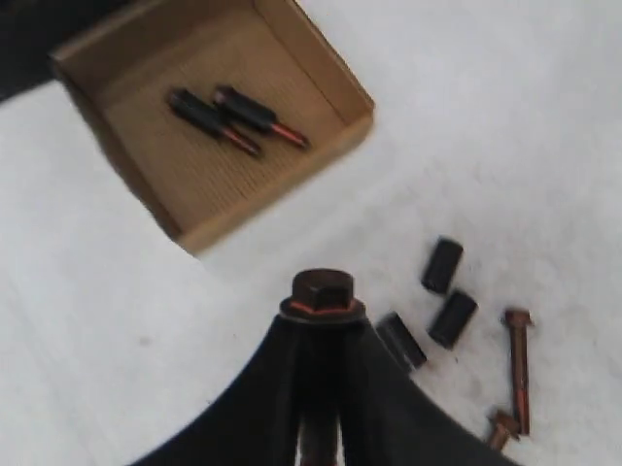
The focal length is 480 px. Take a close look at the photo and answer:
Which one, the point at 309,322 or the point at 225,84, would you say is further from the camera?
the point at 225,84

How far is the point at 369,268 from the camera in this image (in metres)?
0.301

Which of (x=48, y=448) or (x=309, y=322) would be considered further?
(x=48, y=448)

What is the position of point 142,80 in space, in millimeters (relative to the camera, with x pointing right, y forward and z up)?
(-108, 308, 84)

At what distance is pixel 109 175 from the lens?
30.0cm

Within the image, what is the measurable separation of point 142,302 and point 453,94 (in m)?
0.239

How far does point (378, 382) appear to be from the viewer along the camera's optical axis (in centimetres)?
8.3

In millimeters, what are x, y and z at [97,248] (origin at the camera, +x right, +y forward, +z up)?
(-130, 294, -22)

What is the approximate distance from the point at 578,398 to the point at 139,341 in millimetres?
267

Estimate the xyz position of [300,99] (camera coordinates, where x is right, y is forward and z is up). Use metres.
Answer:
(-0.007, 0.313, 0.074)

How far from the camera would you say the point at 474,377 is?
293 millimetres

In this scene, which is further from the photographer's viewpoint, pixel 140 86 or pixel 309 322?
pixel 140 86

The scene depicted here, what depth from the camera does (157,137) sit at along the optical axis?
0.304 m

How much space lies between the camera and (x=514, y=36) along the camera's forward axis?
13.01 inches

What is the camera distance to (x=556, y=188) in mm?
317

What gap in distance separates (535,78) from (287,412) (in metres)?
0.320

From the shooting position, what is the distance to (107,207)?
298 mm

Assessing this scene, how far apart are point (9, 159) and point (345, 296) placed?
0.277 metres

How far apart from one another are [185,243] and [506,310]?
198 millimetres

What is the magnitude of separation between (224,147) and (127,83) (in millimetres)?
74

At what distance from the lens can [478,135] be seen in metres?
0.319
